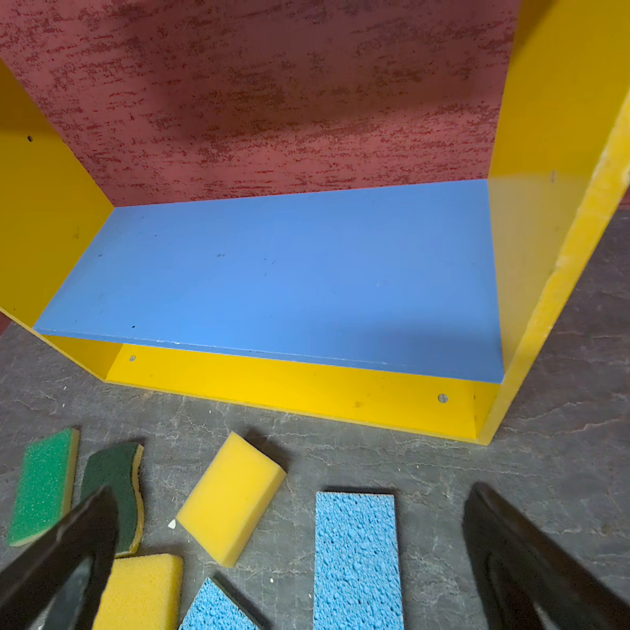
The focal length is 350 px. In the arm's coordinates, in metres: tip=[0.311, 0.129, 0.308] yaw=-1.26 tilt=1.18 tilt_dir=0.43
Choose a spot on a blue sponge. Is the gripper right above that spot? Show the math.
Blue sponge: at (359, 594)
Where the gripper would land: (377, 591)
Gap right in the image: about -0.015 m
Gap up in the image: about -0.001 m
Image right, in the arm's axes = (cos(yaw), sin(yaw)) = (cos(-1.26), sin(-1.26)) = (0.306, -0.952)
Image up, in the arm's axes = (-sin(yaw), cos(yaw)) = (0.952, 0.306)
Move = gap right * image right + gap up * image up = -0.015 * (0.306, -0.952) + (-0.001) * (0.952, 0.306) = (-0.006, 0.014) m
New position = tip + move = (0.311, 0.129) + (-0.006, 0.014) = (0.305, 0.143) m
Distance to move = sqrt((-0.006)^2 + 0.014^2) = 0.015 m
Lined up (within 0.02 m)? 0.015 < 0.02, so yes
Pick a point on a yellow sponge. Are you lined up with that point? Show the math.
Yellow sponge: at (229, 500)
Where the gripper would land: (377, 591)
Gap right in the image: about -0.135 m
Gap up in the image: about 0.070 m
Image right, in the arm's axes = (cos(yaw), sin(yaw)) = (cos(-1.26), sin(-1.26)) = (0.306, -0.952)
Image up, in the arm's axes = (-sin(yaw), cos(yaw)) = (0.952, 0.306)
Move = gap right * image right + gap up * image up = -0.135 * (0.306, -0.952) + 0.070 * (0.952, 0.306) = (0.025, 0.150) m
New position = tip + move = (0.311, 0.129) + (0.025, 0.150) = (0.336, 0.279) m
Distance to move = sqrt(0.025^2 + 0.150^2) = 0.152 m
Lined up (within 0.02 m)? 0.152 >= 0.02, so no
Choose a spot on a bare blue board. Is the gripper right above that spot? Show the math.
Bare blue board: at (355, 279)
Where the gripper would land: (377, 591)
Gap right in the image: about 0.027 m (measured in the arm's xy plane; from this camera angle, the point appears left of the landing spot)
Gap up in the image: about 0.207 m
Image right, in the arm's axes = (cos(yaw), sin(yaw)) = (cos(-1.26), sin(-1.26)) = (0.306, -0.952)
Image up, in the arm's axes = (-sin(yaw), cos(yaw)) = (0.952, 0.306)
Move = gap right * image right + gap up * image up = 0.027 * (0.306, -0.952) + 0.207 * (0.952, 0.306) = (0.205, 0.038) m
New position = tip + move = (0.311, 0.129) + (0.205, 0.038) = (0.516, 0.167) m
Distance to move = sqrt(0.205^2 + 0.038^2) = 0.208 m
Lined up (within 0.02 m)? 0.208 >= 0.02, so no
